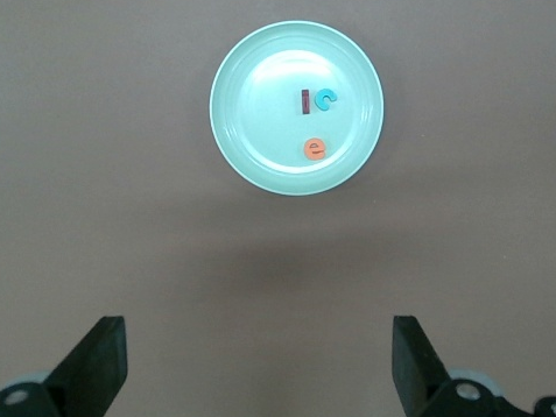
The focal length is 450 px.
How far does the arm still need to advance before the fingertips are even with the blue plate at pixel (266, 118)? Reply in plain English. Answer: Around 0.374 m forward.
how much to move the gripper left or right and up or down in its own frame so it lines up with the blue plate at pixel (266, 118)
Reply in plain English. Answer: It's 0.017 m left and 0.073 m up.
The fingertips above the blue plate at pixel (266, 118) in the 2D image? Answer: No.
